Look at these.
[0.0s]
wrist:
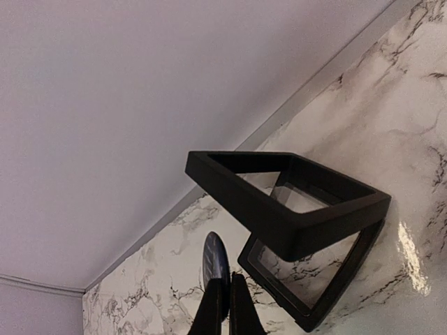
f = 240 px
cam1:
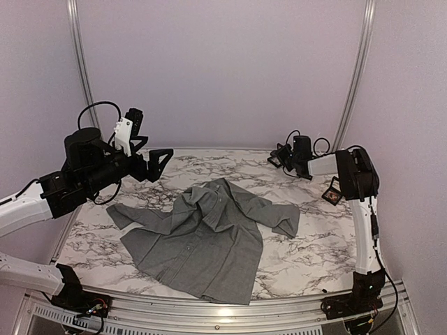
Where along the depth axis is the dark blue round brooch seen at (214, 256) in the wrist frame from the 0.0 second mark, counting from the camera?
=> About 99mm
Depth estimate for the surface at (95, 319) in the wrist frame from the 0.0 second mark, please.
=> About 454mm
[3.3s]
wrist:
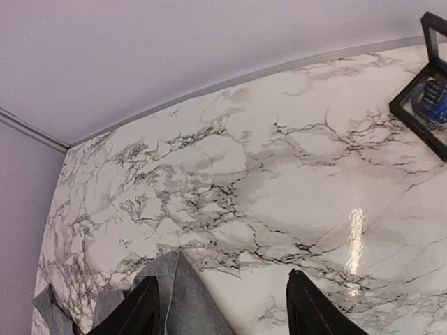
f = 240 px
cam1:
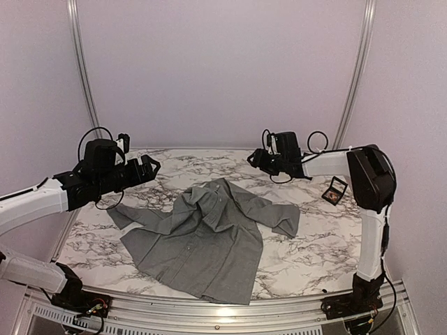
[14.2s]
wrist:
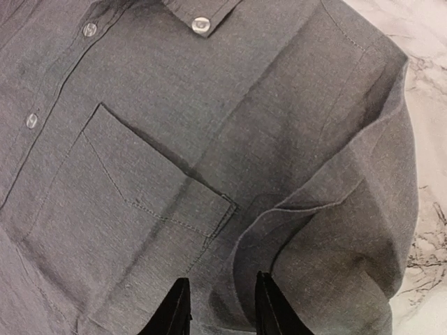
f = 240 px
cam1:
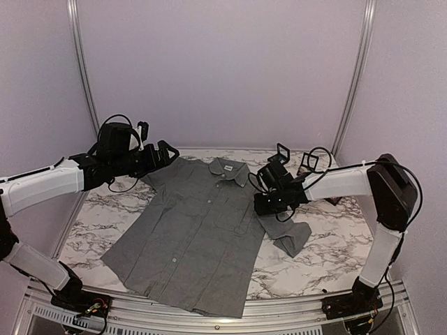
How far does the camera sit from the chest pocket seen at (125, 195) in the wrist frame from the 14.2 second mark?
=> About 133mm
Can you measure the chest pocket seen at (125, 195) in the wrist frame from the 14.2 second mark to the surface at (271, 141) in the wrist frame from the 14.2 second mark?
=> About 88mm
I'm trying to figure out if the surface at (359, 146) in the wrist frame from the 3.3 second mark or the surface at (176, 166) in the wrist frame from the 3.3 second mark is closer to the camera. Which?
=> The surface at (359, 146) in the wrist frame from the 3.3 second mark
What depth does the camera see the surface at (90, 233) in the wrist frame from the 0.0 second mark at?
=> About 326mm
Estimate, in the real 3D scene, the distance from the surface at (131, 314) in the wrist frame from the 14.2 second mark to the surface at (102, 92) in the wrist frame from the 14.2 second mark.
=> About 146mm
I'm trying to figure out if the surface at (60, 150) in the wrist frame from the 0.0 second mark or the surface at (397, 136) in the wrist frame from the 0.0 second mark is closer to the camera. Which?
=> The surface at (397, 136) in the wrist frame from the 0.0 second mark
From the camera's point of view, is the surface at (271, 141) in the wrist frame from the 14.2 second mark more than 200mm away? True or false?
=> False
